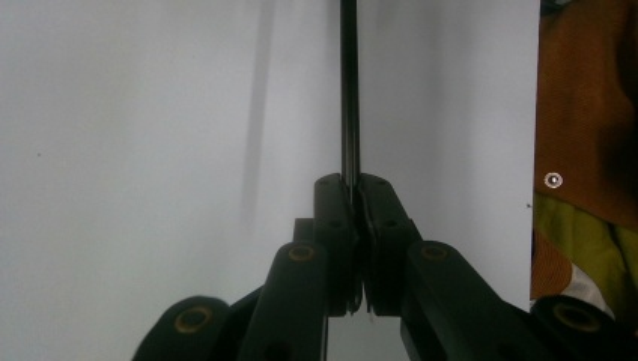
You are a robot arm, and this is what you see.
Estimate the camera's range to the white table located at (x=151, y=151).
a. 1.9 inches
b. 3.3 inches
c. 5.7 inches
c

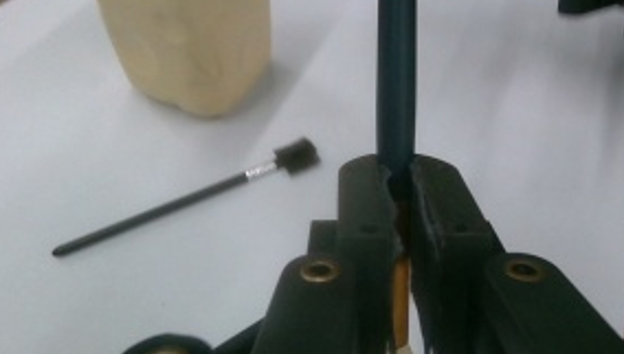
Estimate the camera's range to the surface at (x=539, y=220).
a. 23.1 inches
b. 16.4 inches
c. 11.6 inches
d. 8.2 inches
c

